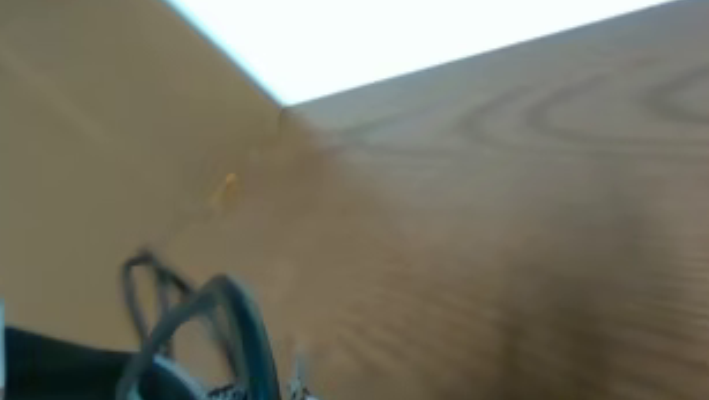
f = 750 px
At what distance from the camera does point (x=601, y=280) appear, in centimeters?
around 45.8 cm
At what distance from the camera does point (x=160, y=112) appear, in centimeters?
around 107.9 cm
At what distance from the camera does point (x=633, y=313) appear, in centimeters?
around 42.6 cm
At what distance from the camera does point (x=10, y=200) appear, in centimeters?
around 97.5 cm
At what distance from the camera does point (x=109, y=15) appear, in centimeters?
around 104.6 cm
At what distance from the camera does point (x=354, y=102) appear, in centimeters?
around 95.6 cm
